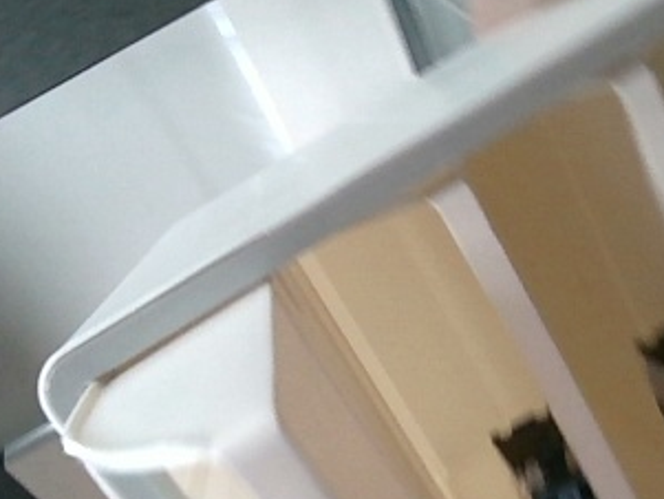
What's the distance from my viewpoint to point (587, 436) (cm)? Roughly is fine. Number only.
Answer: 28
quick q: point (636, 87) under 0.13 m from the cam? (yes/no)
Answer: no
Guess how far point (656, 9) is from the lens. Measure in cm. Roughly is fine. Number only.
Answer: 25
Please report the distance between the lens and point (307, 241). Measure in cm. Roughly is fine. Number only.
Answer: 25
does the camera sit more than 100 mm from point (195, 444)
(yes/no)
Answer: yes
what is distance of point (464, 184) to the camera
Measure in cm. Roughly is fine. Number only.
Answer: 26
